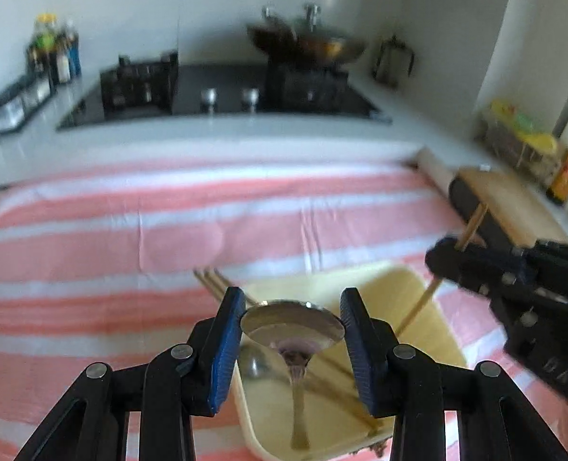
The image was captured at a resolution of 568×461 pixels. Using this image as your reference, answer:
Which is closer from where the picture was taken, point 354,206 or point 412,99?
point 354,206

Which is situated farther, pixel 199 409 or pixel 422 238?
pixel 422 238

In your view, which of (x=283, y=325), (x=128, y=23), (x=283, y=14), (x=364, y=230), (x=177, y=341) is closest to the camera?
(x=283, y=325)

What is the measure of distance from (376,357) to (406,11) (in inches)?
45.45

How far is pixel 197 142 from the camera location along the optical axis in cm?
45.1

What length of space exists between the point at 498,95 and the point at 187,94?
0.83 m

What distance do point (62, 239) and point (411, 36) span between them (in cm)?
112.1

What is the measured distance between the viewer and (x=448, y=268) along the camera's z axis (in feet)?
0.44

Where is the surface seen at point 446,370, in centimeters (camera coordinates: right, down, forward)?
(4.6, 4.1, 6.9)

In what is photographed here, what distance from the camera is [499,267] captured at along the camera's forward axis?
10.9cm

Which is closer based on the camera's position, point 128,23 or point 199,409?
point 199,409

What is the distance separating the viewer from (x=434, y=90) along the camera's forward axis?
76.4cm

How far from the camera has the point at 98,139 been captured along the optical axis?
42.8cm

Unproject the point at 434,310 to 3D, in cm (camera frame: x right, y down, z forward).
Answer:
(11.8, 6.5, 20.6)

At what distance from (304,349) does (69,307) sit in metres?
0.31

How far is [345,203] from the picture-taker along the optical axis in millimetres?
473

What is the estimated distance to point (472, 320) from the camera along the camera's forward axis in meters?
0.33

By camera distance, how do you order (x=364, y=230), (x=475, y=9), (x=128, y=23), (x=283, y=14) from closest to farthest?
(x=364, y=230), (x=475, y=9), (x=128, y=23), (x=283, y=14)

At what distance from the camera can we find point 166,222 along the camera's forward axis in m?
0.39

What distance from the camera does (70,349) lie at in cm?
24.0

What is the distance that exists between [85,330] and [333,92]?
2.352 feet

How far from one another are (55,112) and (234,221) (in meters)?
0.55

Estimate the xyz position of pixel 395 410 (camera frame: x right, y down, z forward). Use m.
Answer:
(0.028, 0.046, 0.061)
